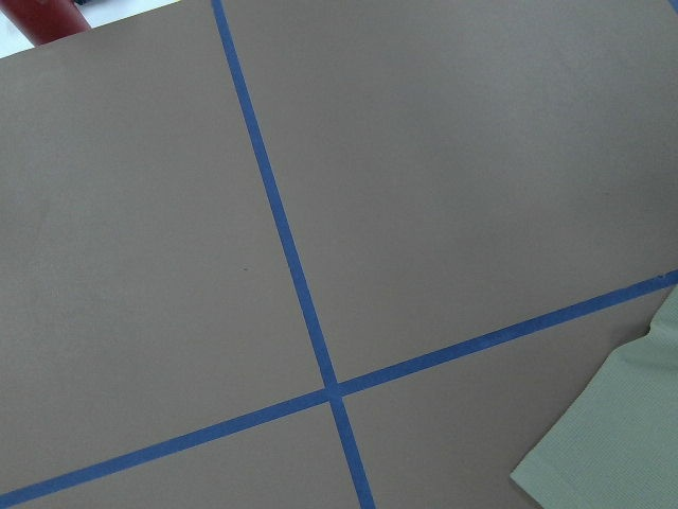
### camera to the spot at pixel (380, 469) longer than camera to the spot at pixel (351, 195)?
no

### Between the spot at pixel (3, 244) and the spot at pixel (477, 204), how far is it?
40.3 centimetres

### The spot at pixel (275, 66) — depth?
45.6 centimetres

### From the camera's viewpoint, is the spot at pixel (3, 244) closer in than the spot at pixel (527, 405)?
no

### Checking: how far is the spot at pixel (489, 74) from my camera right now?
43.8 centimetres

